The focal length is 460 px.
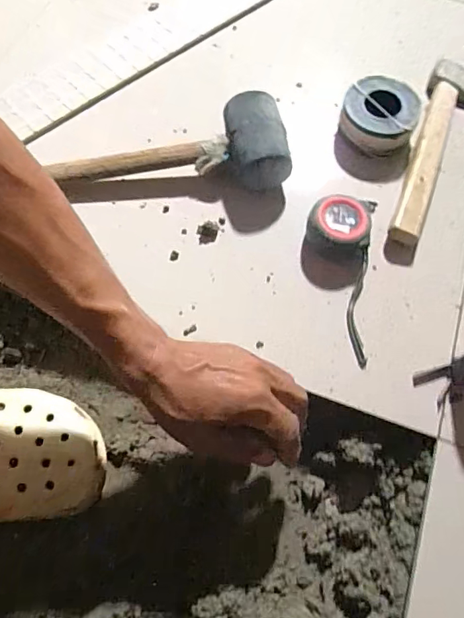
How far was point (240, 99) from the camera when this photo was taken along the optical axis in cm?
46.0

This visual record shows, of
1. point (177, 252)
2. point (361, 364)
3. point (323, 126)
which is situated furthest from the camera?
point (323, 126)

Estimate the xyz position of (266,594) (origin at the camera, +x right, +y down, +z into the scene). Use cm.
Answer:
(2.9, 24.1, 40.1)

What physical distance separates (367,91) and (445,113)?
100 millimetres

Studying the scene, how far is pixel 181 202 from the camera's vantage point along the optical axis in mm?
495

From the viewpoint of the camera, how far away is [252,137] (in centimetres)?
45.6

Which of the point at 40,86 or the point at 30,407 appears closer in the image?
the point at 30,407

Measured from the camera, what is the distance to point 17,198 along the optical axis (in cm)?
28.8

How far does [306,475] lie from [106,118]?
0.539m

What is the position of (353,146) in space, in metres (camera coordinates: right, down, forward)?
(0.134, -0.180, 0.500)

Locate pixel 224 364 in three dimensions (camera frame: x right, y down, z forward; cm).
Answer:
(-0.5, 4.2, 35.1)

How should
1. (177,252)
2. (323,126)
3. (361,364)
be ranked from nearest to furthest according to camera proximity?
(361,364) < (177,252) < (323,126)

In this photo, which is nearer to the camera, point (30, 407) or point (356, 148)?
point (30, 407)

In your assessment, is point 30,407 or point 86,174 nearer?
point 30,407

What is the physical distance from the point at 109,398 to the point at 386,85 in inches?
17.47

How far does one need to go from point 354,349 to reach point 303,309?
0.060 m

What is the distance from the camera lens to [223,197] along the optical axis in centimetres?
49.2

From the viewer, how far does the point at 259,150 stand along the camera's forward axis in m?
0.461

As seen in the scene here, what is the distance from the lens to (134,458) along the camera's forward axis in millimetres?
437

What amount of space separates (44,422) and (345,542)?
0.941 feet

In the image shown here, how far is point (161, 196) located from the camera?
502mm

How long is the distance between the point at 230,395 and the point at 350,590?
197 mm

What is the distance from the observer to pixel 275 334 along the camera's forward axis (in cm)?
43.7
